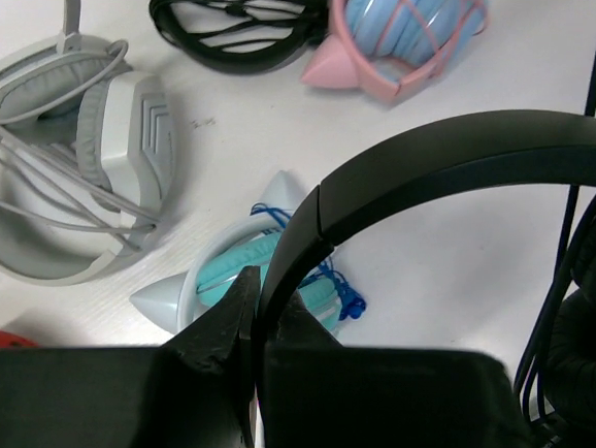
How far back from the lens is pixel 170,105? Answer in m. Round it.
about 0.39 m

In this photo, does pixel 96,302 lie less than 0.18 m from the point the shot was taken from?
no

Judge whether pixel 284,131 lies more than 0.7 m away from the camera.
no

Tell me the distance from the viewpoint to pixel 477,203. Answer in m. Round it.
about 0.39 m

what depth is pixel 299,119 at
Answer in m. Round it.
about 0.39 m

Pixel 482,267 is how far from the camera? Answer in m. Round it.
about 0.38 m

